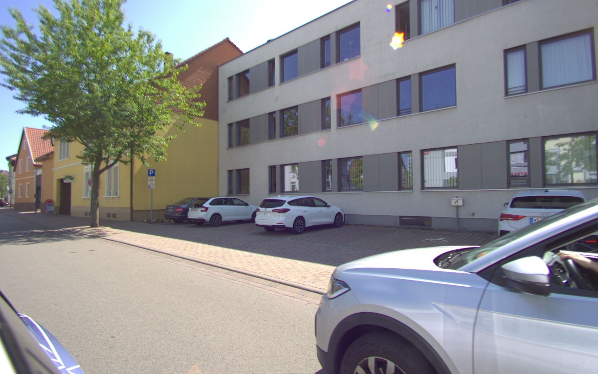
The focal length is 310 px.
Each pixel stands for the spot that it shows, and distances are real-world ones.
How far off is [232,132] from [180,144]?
11.6ft

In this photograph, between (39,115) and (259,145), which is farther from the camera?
(259,145)

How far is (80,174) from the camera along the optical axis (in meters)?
24.7

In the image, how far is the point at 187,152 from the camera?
69.3ft

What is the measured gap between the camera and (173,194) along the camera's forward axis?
66.6 feet

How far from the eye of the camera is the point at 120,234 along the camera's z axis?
1286 cm

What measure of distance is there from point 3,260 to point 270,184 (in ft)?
44.2

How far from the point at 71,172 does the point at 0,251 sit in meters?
21.2

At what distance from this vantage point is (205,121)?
22.3 metres

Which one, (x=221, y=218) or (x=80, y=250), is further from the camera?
(x=221, y=218)

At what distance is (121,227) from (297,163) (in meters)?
9.81

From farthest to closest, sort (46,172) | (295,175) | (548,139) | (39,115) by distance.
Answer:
(46,172), (295,175), (39,115), (548,139)

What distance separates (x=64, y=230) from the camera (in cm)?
1569

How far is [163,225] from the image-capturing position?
53.8 feet

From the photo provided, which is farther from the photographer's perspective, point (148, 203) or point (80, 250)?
point (148, 203)

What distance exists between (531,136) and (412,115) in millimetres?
4316

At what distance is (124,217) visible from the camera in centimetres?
1924

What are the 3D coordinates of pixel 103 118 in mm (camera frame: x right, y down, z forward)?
(-9291, -3173, 15157)

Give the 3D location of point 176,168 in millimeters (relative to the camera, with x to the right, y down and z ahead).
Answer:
(-7771, -1132, 20547)

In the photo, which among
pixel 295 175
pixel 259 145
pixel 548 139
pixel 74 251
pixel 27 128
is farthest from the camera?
pixel 27 128

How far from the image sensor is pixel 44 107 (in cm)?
1345

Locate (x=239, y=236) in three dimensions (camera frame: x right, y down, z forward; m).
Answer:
(-2.05, 1.83, 11.58)

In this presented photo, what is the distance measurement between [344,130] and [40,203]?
3374cm
